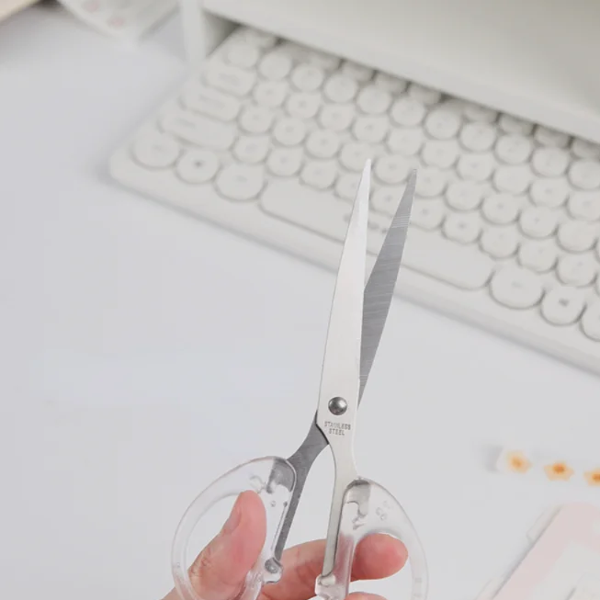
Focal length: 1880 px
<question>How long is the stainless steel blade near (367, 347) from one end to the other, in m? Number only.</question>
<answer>0.141</answer>
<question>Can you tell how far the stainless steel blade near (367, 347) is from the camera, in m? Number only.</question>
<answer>0.641</answer>
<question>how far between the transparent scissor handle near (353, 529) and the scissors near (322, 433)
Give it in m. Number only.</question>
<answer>0.034</answer>
